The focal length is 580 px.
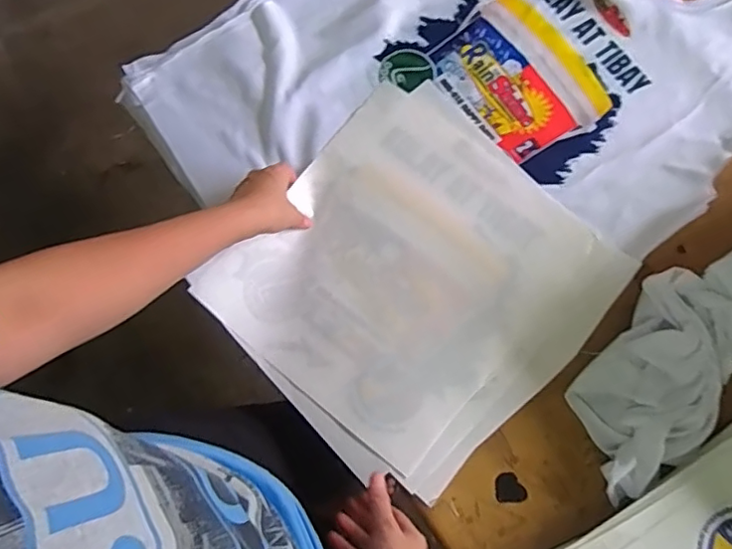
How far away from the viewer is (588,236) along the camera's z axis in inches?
25.33

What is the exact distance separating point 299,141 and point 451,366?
32.0cm

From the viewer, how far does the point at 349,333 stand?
0.639 m

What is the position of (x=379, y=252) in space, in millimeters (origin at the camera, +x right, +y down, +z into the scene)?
(16, -25, 661)

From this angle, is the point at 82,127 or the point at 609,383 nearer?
the point at 609,383

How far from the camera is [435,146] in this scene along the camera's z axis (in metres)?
0.686

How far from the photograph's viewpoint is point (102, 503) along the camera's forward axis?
0.260 metres

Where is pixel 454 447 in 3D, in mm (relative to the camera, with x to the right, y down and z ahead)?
(94, 184, 605)

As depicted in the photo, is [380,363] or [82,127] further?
[82,127]

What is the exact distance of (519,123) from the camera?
0.696m

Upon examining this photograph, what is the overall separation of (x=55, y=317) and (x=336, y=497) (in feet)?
1.143

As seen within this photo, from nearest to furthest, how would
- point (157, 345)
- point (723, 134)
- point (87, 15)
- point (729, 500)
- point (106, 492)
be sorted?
point (106, 492)
point (729, 500)
point (723, 134)
point (157, 345)
point (87, 15)

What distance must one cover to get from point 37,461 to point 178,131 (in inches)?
20.81

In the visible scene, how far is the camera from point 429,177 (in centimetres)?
67.9

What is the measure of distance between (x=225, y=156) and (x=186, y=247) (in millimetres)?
240

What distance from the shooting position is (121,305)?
17.59 inches

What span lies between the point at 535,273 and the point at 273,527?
1.268 feet

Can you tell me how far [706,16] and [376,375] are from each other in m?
0.615

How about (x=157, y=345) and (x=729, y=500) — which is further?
(x=157, y=345)

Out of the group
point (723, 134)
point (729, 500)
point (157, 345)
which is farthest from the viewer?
point (157, 345)

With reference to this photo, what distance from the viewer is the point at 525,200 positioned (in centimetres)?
66.4

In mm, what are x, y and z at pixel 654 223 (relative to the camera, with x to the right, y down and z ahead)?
(336, -59, 653)

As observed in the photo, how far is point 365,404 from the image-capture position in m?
0.614
